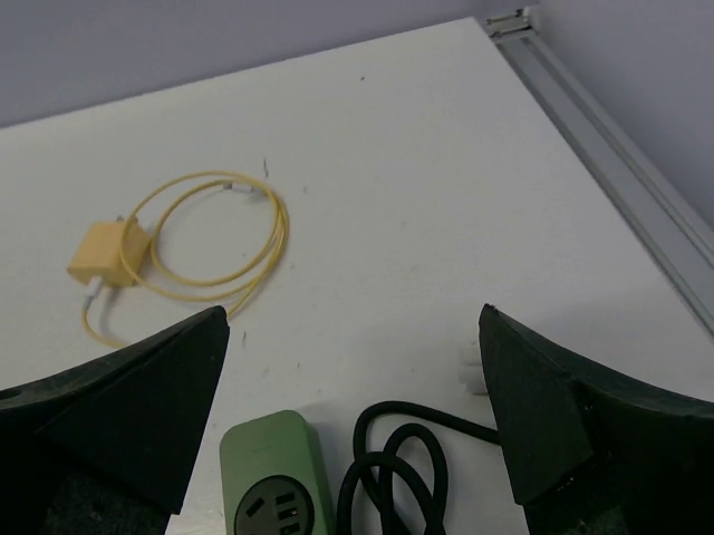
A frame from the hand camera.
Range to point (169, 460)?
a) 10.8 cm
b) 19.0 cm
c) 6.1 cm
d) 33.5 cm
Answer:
a)
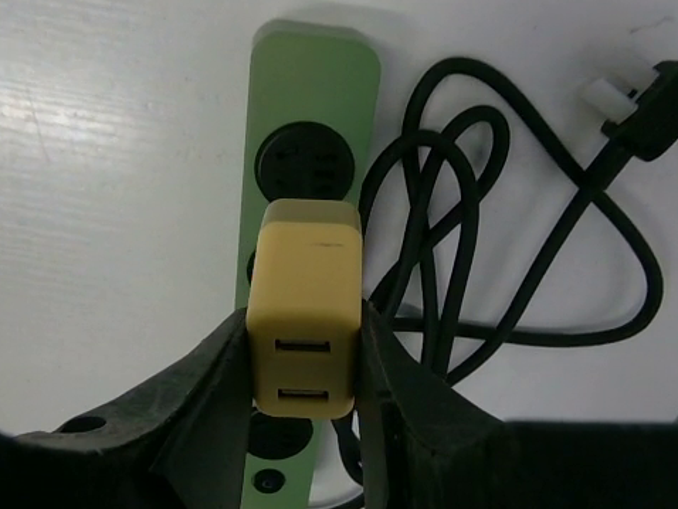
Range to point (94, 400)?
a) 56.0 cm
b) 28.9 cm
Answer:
b)
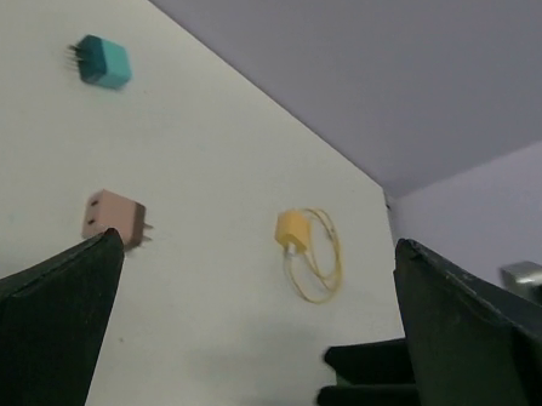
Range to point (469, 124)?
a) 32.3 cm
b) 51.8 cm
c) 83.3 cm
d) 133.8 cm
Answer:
c)
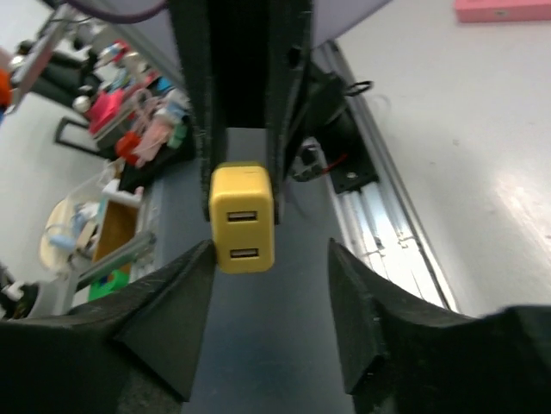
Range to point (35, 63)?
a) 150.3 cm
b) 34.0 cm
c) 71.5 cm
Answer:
c)
